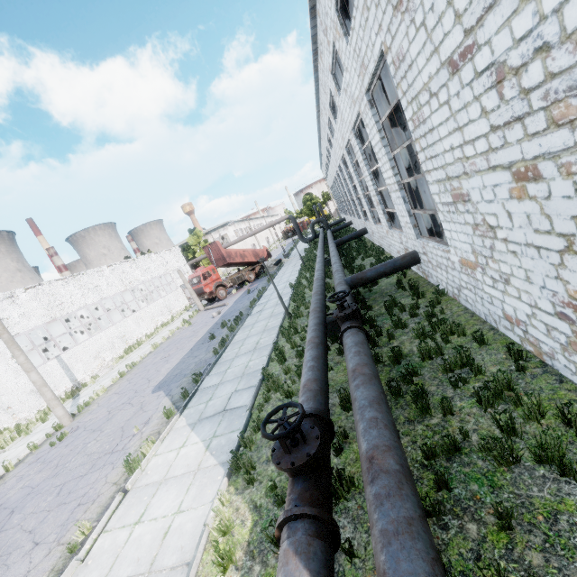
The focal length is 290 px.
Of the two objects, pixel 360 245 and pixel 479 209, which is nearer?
pixel 479 209

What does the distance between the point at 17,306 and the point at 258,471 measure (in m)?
22.0

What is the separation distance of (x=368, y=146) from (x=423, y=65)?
971 cm

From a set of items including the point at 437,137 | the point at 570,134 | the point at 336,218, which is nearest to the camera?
the point at 570,134

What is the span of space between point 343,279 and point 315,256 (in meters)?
16.2

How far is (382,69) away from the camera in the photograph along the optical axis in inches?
305

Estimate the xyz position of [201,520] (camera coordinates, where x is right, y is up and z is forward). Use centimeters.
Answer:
(-160, -426, 530)

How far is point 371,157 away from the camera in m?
14.5

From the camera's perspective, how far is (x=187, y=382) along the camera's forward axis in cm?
1239

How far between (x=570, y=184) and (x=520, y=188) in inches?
33.6

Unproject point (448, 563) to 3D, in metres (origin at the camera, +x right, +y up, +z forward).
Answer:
(1.84, -3.17, 3.32)

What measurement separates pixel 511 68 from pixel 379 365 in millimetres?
6139

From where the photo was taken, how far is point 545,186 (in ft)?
11.8

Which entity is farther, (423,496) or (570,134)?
(423,496)

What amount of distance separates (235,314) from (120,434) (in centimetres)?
1125

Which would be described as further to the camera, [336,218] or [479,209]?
[336,218]

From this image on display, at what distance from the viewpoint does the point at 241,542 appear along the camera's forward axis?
466 cm

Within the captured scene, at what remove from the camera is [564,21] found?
2.62m

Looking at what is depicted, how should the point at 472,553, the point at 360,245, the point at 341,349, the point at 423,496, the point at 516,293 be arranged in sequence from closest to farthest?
the point at 472,553
the point at 423,496
the point at 516,293
the point at 341,349
the point at 360,245

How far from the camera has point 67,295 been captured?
2277 cm

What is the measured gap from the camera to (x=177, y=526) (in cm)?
548

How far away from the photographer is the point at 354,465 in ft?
16.6

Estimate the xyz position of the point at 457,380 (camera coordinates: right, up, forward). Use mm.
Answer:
(3321, -1816, 5668)
